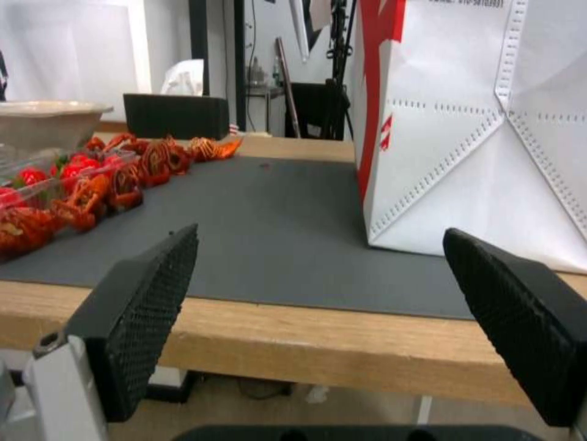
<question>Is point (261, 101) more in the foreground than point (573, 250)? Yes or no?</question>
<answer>No</answer>
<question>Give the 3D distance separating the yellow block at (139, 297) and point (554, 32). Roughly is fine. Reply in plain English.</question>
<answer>This photo doesn't show any yellow block.</answer>
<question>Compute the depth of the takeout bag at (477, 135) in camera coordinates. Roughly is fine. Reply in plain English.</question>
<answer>Roughly 230 millimetres from the viewpoint.</answer>
